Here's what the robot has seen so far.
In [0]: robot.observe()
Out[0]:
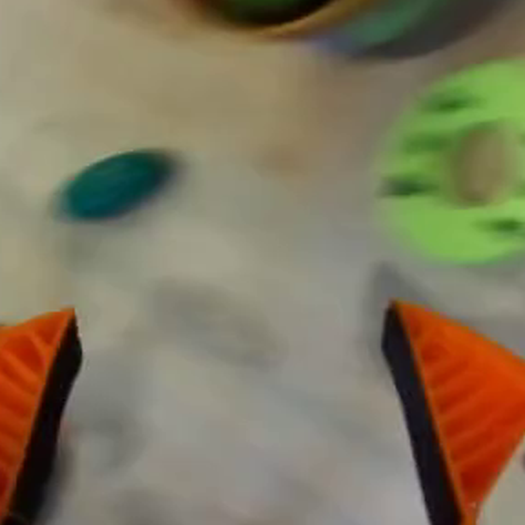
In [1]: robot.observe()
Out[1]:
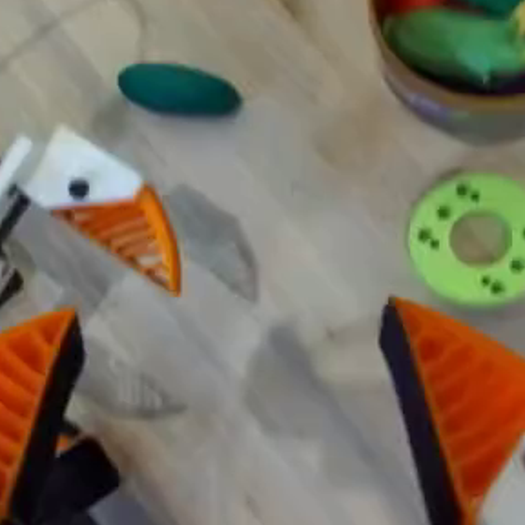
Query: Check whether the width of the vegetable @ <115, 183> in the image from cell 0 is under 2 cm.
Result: no
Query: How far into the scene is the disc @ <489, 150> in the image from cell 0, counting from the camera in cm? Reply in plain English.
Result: The disc @ <489, 150> in the image from cell 0 lies at roughly 30.1 cm from the camera.
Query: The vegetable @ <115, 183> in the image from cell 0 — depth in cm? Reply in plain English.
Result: Measured from the camera, the vegetable @ <115, 183> in the image from cell 0 is 41.5 cm away.
